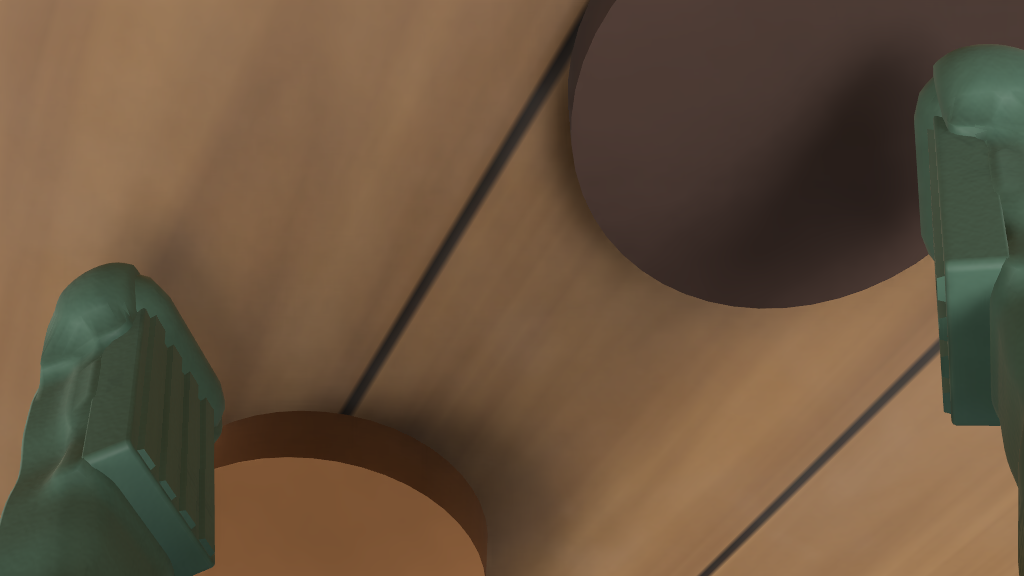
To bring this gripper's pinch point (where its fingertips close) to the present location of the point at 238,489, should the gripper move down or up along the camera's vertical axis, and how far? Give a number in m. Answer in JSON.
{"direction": "down", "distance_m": 0.044}

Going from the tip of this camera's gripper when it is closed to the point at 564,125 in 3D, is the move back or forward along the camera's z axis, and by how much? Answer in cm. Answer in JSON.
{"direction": "forward", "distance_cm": 2.2}

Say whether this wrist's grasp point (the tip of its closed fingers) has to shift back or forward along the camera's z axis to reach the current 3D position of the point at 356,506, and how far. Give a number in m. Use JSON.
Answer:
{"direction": "forward", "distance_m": 0.054}

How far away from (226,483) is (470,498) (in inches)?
1.93

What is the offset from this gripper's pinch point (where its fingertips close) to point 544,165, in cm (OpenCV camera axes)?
(0.2, -1.5, 2.6)

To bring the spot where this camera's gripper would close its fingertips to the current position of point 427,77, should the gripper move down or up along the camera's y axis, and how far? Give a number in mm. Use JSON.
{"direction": "up", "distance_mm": 28}

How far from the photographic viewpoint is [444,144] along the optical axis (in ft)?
0.525

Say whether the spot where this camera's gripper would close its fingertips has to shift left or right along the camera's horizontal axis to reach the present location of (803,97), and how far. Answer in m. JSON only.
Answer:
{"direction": "right", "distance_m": 0.039}

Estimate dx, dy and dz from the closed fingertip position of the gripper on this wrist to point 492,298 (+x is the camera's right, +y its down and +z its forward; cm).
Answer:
(-0.7, 0.7, 4.2)

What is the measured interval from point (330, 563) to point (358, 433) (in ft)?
0.099

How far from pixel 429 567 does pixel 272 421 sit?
0.044m

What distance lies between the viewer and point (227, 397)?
19.2 cm

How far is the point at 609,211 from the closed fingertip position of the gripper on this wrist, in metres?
0.020

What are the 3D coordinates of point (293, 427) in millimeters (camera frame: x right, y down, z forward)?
(-42, 27, 189)

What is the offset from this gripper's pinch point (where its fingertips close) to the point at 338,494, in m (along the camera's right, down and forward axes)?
(-0.037, 0.045, 0.053)

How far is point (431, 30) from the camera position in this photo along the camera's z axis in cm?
14.9

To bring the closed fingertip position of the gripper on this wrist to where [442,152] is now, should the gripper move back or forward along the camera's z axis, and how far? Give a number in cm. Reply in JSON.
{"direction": "forward", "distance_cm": 2.5}

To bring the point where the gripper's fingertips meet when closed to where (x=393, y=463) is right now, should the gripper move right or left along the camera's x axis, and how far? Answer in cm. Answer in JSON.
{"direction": "left", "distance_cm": 2.6}

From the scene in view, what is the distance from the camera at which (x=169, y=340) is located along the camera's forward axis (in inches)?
5.27

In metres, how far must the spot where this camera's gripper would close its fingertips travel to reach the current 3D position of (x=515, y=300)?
0.043
